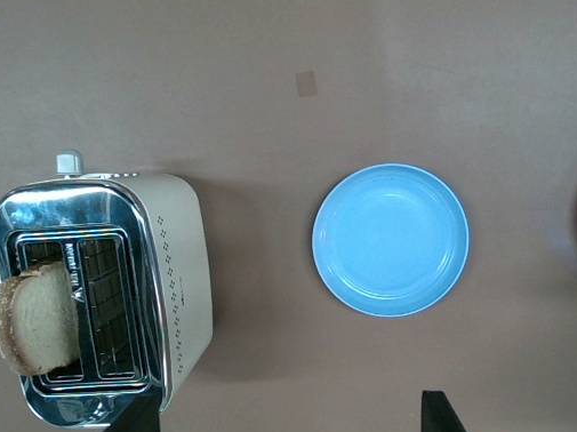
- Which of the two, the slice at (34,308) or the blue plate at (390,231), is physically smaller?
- The slice
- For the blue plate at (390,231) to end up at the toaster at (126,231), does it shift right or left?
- Left
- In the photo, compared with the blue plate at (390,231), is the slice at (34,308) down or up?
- Down
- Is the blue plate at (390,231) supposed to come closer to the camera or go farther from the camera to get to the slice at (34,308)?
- Closer
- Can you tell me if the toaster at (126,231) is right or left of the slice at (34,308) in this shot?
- Right
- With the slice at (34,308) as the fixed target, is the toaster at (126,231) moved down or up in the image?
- Down
